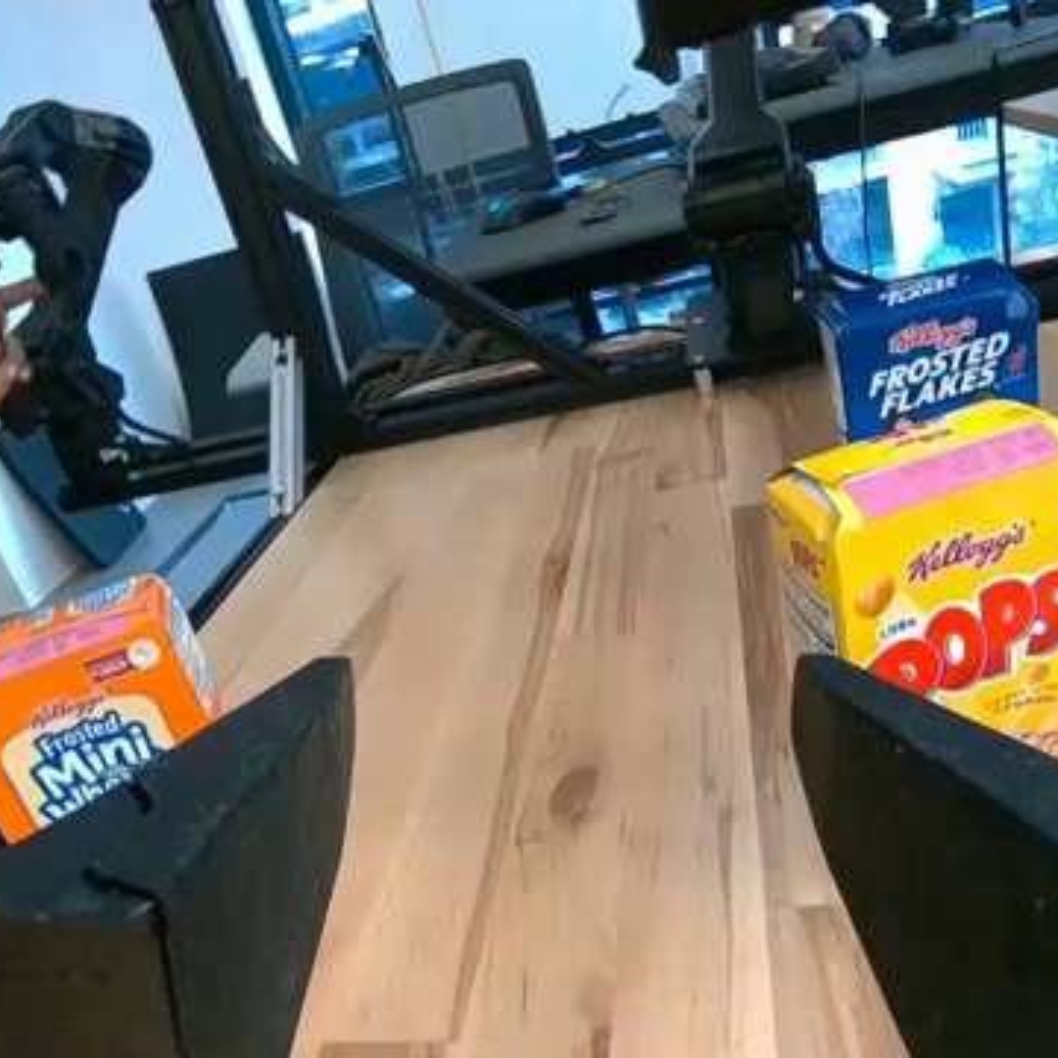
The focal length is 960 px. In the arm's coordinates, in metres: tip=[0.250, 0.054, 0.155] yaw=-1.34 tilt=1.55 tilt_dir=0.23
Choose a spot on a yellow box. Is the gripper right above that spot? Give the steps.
Yellow box: pixel (947, 601)
Going straight down, the gripper lands: below the image
Offset right in the image ≈ 0.091 m
Offset up in the image ≈ 0.128 m
Image right, in the arm's axes = (cos(yaw), sin(yaw)) = (cos(-1.34), sin(-1.34)) = (0.229, -0.973)
Image up, in the arm's axes = (-sin(yaw), cos(yaw)) = (0.973, 0.229)
Move = offset right · image right + offset up · image up = 0.091 · (0.229, -0.973) + 0.128 · (0.973, 0.229) = (0.145, -0.059) m
New position = tip + move = (0.250, 0.054) + (0.145, -0.059) = (0.395, -0.005) m
Distance to move = √(0.145² + (-0.059)²) = 0.157 m
Lined up (within 0.02 m)? 0.157 ≥ 0.02, so no
